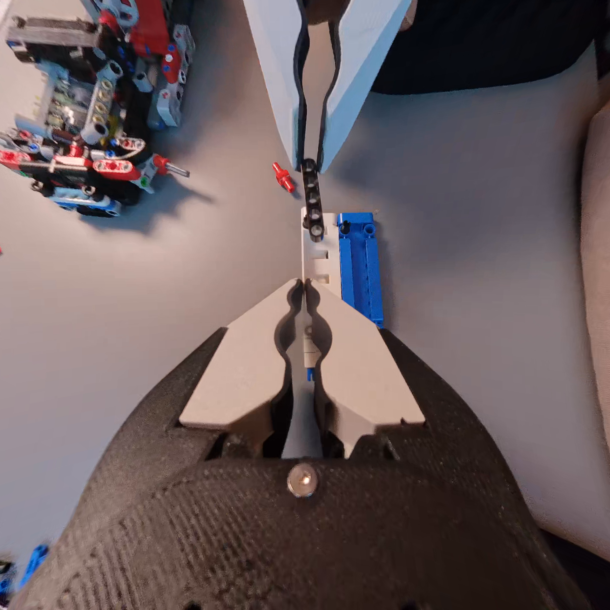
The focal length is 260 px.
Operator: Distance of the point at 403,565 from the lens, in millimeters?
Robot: 40 mm
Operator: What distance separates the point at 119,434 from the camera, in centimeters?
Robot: 6.1 cm
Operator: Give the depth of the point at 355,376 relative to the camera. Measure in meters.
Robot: 0.077 m
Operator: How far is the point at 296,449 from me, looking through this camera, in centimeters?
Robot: 15.2 cm
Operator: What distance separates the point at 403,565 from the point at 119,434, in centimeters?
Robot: 6.4 cm
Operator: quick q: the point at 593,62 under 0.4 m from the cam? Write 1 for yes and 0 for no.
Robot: 1
